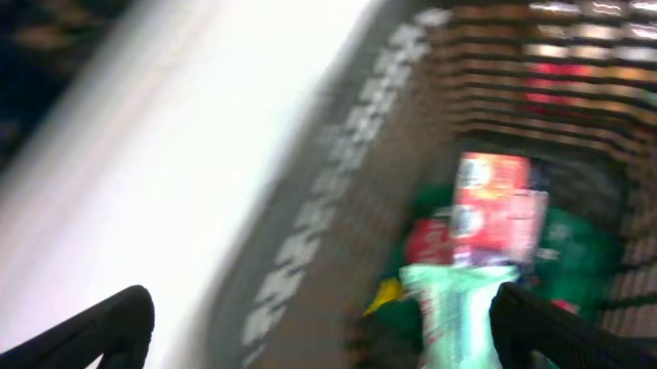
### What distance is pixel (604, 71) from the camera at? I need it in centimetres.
32.2 centimetres

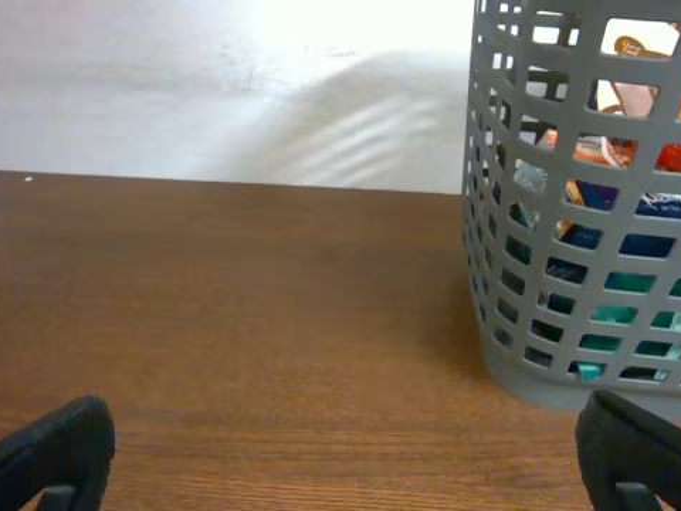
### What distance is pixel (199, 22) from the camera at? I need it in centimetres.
53.7 centimetres

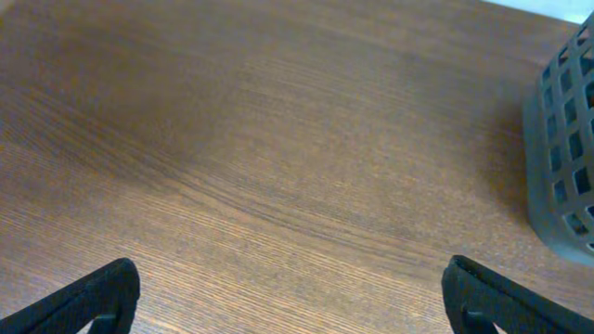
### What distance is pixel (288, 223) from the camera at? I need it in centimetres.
28.1 centimetres

